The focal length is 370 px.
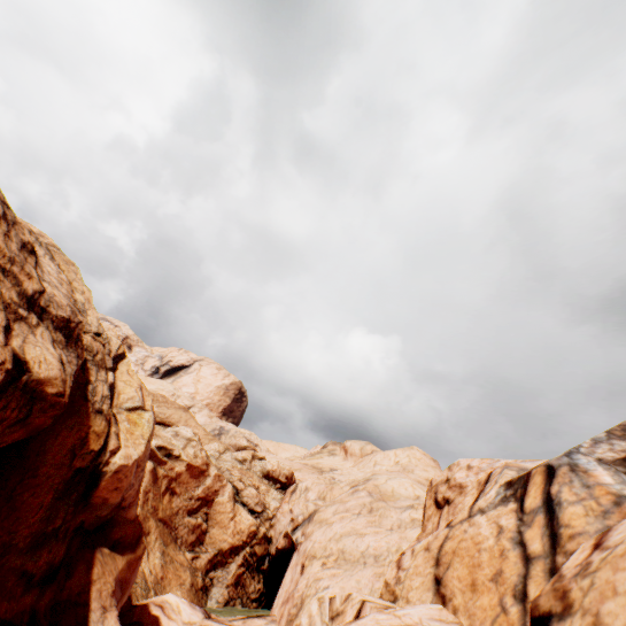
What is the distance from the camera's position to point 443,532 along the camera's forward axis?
601 inches

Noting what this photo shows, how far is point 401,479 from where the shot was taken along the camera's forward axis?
86.2 feet

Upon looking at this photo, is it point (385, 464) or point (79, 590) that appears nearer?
point (79, 590)

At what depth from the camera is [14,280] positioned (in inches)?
285

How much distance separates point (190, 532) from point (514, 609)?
21.5m

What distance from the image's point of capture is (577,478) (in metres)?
11.0

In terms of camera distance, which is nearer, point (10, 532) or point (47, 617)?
point (10, 532)

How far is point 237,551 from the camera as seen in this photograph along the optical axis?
2657 cm

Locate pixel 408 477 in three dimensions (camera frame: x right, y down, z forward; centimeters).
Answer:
(743, 1271, 2782)

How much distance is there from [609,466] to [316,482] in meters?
22.0

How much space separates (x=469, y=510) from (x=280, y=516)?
17.5 meters

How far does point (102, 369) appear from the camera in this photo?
11.7 m

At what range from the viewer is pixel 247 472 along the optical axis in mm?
32036

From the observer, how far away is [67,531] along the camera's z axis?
9.23 metres

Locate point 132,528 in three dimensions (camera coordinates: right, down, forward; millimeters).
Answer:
(-5599, 6782, 11698)

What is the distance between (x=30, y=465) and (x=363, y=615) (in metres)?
12.5

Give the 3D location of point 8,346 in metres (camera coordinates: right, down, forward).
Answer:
(-4.94, 0.56, 6.23)

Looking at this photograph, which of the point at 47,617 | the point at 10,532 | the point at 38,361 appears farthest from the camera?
the point at 47,617

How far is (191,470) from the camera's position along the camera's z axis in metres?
26.0

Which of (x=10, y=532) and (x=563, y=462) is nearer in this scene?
(x=10, y=532)

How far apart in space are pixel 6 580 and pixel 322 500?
69.9ft

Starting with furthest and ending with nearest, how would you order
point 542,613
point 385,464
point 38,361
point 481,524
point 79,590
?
point 385,464
point 481,524
point 79,590
point 38,361
point 542,613

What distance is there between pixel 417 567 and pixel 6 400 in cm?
1565
